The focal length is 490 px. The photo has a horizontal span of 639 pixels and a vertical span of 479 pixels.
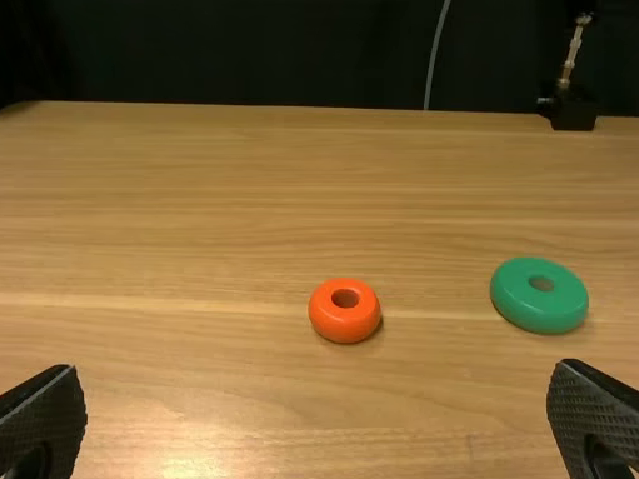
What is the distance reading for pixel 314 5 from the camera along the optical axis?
2.025 ft

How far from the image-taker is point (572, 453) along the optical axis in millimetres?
77

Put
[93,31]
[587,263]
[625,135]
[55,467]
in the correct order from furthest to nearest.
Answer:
[93,31], [625,135], [587,263], [55,467]

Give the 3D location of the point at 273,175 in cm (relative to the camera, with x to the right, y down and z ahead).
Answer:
(-4.4, -6.0, 45.8)

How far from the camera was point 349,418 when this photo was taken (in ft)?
0.834

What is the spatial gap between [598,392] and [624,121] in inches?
24.82

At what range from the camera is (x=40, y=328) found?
29.6 cm

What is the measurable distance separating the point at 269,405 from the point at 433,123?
41.6 cm

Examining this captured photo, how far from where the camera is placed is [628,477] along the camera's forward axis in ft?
0.220

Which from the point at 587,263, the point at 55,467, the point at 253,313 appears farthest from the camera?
the point at 587,263

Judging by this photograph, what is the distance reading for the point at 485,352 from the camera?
11.48 inches

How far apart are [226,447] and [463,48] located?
1.919 ft

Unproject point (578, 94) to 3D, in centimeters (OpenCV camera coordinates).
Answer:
(30.2, -17.0, 56.6)

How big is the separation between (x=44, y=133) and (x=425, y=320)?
46.0 centimetres

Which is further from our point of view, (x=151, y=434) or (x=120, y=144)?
(x=120, y=144)

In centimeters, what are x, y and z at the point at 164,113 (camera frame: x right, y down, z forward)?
(-18.8, -15.3, 58.0)

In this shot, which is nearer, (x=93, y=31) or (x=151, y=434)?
(x=151, y=434)

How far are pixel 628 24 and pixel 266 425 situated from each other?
70.0 cm

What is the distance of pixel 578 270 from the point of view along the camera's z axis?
355 mm

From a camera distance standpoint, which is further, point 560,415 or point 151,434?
point 151,434

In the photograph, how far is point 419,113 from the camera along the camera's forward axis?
1.941 feet

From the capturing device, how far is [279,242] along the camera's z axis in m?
0.374

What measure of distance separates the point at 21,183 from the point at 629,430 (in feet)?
1.616
